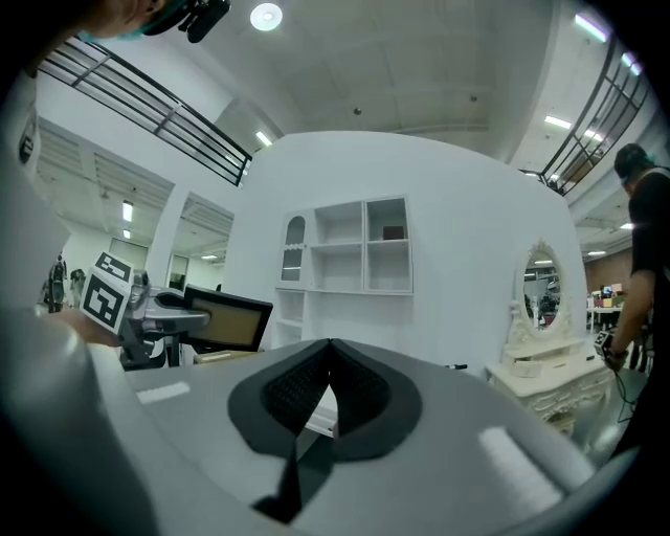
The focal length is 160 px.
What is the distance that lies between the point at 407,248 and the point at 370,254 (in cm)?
26.2

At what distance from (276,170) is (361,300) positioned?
2.07 m

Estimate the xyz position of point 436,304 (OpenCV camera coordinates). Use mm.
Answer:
(703, 275, 960)

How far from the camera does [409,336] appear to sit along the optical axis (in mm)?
981

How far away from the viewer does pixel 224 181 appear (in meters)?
2.06

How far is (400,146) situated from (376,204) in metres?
0.89

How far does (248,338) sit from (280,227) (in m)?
1.57

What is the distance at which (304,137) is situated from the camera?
1951 mm

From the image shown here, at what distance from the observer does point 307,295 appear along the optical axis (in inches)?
43.48

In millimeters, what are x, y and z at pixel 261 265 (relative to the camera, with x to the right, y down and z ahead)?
(-807, 14, 1674)

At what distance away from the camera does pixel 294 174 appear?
1.79m

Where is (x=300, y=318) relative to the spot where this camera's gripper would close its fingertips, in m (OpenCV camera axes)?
(-0.276, 0.422, 1.209)

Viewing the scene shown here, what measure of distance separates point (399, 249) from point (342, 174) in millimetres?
997

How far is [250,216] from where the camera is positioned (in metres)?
1.97

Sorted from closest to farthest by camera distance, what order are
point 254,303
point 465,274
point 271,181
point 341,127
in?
1. point 254,303
2. point 465,274
3. point 271,181
4. point 341,127

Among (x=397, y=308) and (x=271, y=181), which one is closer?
(x=397, y=308)

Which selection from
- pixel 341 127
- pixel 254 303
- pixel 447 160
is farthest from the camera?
pixel 341 127

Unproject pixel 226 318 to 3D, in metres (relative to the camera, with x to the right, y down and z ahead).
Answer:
(-0.186, 0.095, 0.237)

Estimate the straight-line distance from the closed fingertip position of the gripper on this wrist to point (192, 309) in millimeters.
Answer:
244

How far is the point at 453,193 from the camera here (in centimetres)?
103.4

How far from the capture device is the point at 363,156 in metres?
1.44

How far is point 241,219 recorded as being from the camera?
2.06 metres

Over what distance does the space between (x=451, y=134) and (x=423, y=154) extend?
3.16 metres

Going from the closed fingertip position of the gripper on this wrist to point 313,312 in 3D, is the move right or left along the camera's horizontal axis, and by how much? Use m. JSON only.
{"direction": "left", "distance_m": 0.145}

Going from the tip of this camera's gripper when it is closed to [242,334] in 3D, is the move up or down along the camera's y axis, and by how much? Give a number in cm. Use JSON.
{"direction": "down", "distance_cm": 7.8}

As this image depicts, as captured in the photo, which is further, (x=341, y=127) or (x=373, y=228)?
(x=341, y=127)
